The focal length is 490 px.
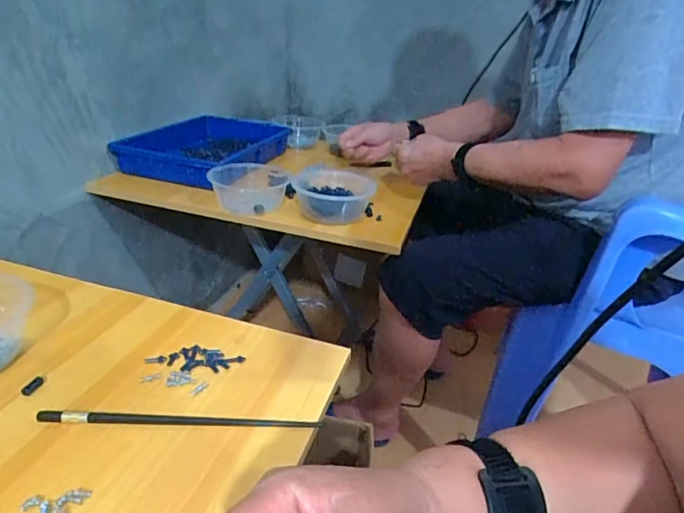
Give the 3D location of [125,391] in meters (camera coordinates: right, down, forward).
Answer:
(-0.189, 0.118, 0.422)

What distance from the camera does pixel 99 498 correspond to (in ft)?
1.096

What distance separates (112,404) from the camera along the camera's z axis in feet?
1.333

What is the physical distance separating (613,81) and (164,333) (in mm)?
587

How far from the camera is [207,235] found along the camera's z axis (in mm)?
1149

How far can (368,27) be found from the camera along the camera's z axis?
115.4 cm

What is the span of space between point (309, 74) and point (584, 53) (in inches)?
30.47

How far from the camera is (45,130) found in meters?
0.739

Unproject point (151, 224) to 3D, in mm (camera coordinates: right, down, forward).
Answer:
(-403, -68, 1024)

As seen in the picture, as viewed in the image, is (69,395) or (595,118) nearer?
(69,395)

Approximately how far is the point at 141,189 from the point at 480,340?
0.880m

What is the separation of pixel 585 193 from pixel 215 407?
53.9 centimetres

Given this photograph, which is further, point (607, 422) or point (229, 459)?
point (229, 459)

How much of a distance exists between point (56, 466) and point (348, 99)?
4.316ft

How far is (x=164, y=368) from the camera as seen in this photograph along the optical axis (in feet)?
1.490

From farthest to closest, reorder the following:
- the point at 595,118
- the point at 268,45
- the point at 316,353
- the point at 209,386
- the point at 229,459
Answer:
the point at 268,45 → the point at 595,118 → the point at 316,353 → the point at 209,386 → the point at 229,459

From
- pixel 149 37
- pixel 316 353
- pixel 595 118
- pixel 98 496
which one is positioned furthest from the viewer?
pixel 149 37

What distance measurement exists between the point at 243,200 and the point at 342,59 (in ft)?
2.174

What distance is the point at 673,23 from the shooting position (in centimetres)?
57.4

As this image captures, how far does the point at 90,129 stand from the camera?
0.816 meters

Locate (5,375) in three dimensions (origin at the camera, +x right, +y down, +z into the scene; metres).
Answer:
(-0.293, 0.104, 0.418)

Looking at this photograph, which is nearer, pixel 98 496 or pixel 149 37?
pixel 98 496

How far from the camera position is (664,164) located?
0.670 m
